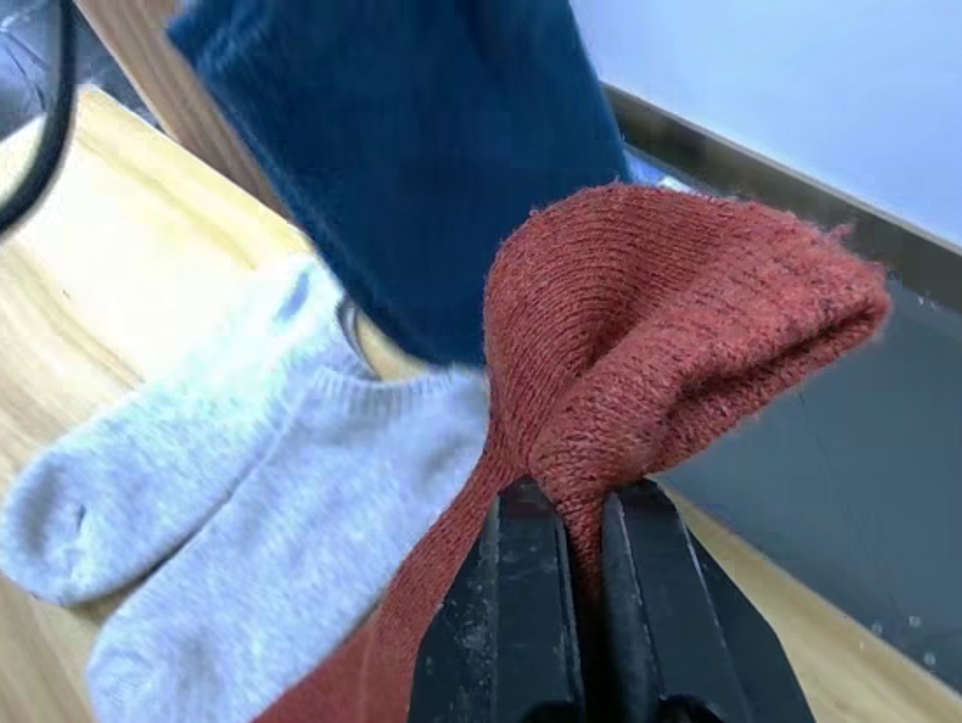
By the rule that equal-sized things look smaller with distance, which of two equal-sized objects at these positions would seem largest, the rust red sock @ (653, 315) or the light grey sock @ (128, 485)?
the rust red sock
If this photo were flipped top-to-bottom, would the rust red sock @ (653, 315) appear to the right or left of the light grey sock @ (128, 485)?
right
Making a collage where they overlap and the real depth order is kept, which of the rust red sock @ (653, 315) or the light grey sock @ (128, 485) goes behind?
the light grey sock
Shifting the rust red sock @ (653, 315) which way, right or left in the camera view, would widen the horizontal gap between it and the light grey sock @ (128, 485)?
right
